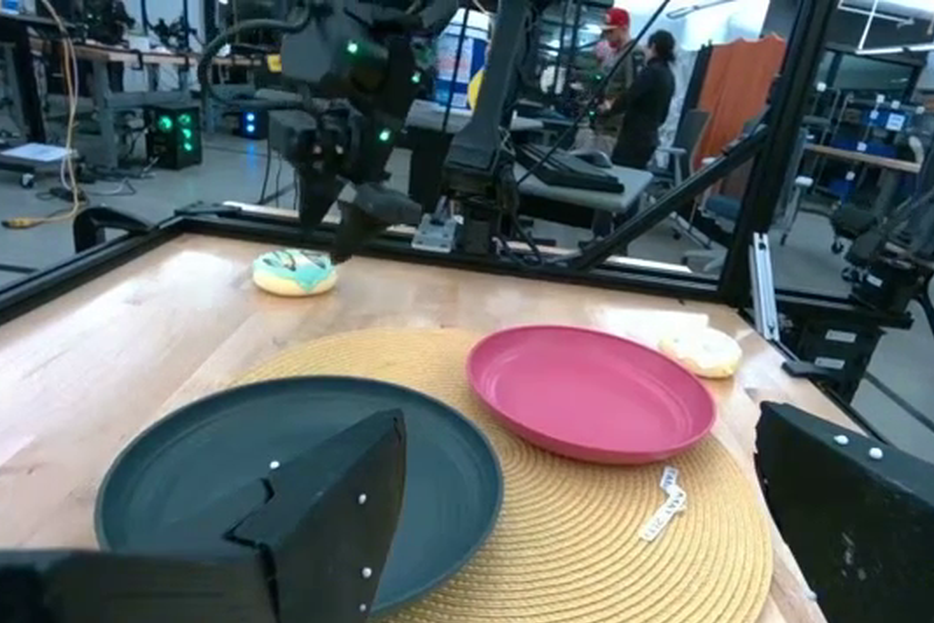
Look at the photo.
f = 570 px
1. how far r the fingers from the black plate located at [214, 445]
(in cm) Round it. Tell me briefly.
29 cm away.
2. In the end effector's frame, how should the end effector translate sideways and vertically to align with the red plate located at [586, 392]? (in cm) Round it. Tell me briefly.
Shift 4 cm to the right and 16 cm down.
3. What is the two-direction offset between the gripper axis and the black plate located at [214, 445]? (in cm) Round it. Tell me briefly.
Move 19 cm to the left and 12 cm down.
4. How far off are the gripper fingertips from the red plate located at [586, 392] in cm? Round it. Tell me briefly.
Roughly 37 cm.
